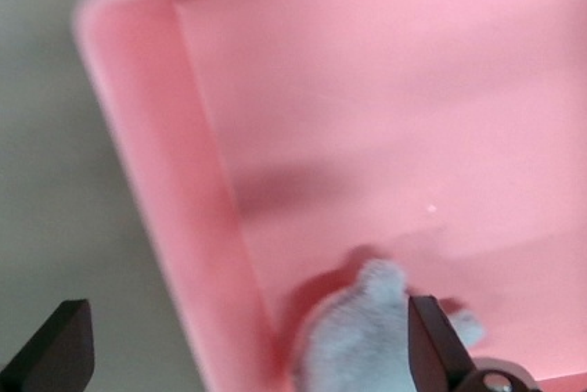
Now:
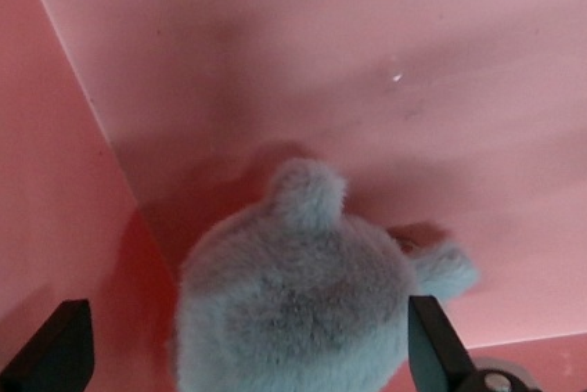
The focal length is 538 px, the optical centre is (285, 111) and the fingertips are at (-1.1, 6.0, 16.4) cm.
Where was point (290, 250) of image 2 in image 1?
[377, 314]
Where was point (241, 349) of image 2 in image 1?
[355, 373]
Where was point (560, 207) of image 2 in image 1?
[533, 288]
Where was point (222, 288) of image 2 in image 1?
[339, 338]
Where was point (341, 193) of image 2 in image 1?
[403, 279]
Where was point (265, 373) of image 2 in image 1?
[369, 386]
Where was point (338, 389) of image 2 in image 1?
out of view
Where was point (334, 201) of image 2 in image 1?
[400, 285]
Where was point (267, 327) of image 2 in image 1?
[369, 359]
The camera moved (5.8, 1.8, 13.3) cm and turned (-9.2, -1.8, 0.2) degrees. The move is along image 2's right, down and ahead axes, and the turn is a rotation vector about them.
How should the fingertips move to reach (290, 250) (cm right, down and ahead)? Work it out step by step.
Match in image 1: (377, 314)
Lens distortion: small
Corrected for the turn = (377, 314) rotated by (9.2, 1.8, -0.2) degrees = (390, 221)
Parallax in x = 390 - 290 = 100 px
Pixels from centre = 390 - 285 = 105 px
Depth = (focal length * move right - pixels from centre * move ahead) / parallax = (538 * 5.8 - 105 * 13.3) / 100 = (3120.4 - 1396.5) / 100 = 1723.9 / 100 = 17.2 cm
Right of the camera = (x - centre x) * depth / focal length = (290 - 285) * 17.2 / 538 = 0.2 cm
Down from the camera = (y - centre y) * depth / focal length = (250 - 111) * 17.2 / 538 = 4.4 cm
Offset = (right, down, depth) - fingertips = (0.2, 4.4, 17.2) - (-1.1, 6.0, 16.4) = (1.3, -1.6, 0.8) cm
Between the fingers? maybe
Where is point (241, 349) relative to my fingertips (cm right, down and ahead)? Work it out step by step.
Match in image 1: (355, 373)
Lens distortion: small
Corrected for the turn = (355, 373) rotated by (9.2, 1.8, -0.2) degrees = (368, 274)
Parallax in x = 368 - 241 = 127 px
Pixels from centre = 368 - 285 = 83 px
Depth = (focal length * move right - pixels from centre * move ahead) / parallax = (538 * 5.8 - 83 * 13.3) / 127 = (3120.4 - 1103.9) / 127 = 2016.5 / 127 = 15.9 cm
Right of the camera = (x - centre x) * depth / focal length = (241 - 285) * 15.9 / 538 = -1.3 cm
Down from the camera = (y - centre y) * depth / focal length = (349 - 111) * 15.9 / 538 = 7.0 cm
Offset = (right, down, depth) - fingertips = (-1.3, 7.0, 15.9) - (-1.1, 6.0, 16.4) = (-0.2, 1.0, -0.5) cm
Between the fingers? maybe
